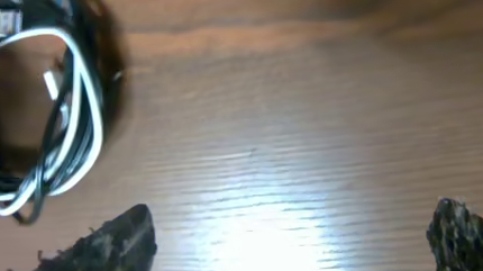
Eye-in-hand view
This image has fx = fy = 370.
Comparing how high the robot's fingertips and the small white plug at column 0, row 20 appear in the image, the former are lower.
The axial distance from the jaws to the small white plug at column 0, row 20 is 13.6 centimeters.
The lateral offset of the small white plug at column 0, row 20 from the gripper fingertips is 16.4 centimeters left.
